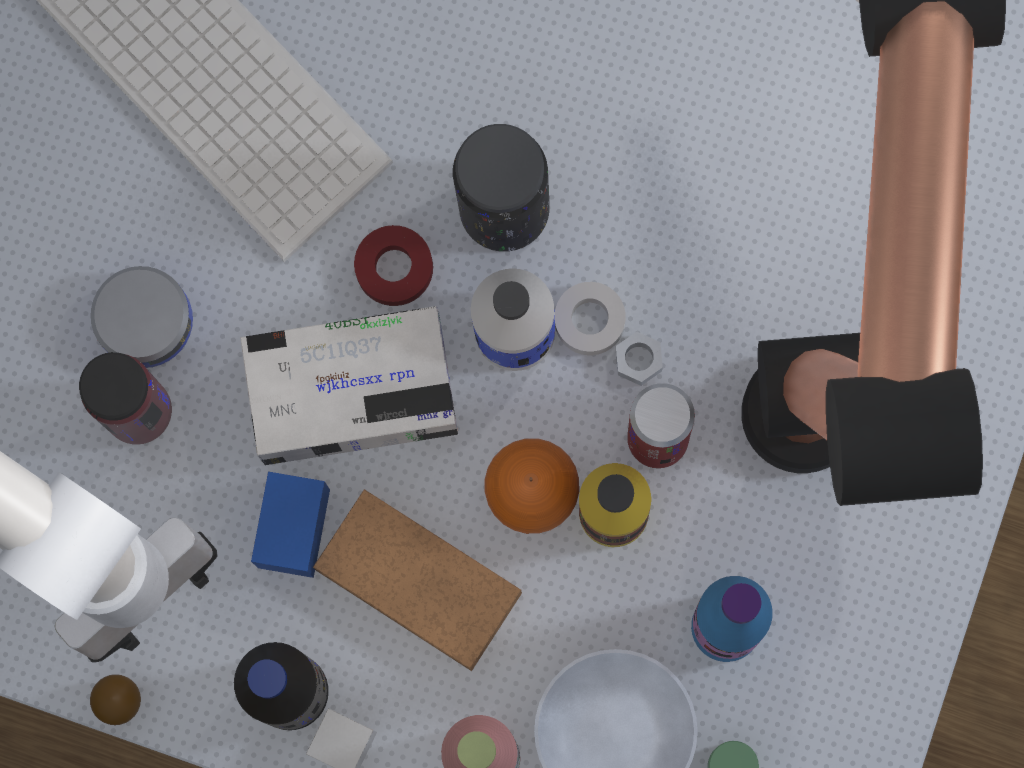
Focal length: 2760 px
(1) Depth comparison between the box seen at (348, 385) and the spot at pixel (169, 761): which is farther?
Solution: The spot at pixel (169, 761) is the more distant one.
(2) In this picture, how far from the camera is the jar seen at (502, 187)? In m, please.
Solution: Depth: 2.27 m.
(3) The can seen at (660, 425) and the spot at pixel (919, 344): which of them is farther from the lens?
Solution: Looks like the can seen at (660, 425).
(4) Out of the spot at pixel (421, 168) and the spot at pixel (907, 232), which is closer in?
Solution: The spot at pixel (907, 232), it seems.
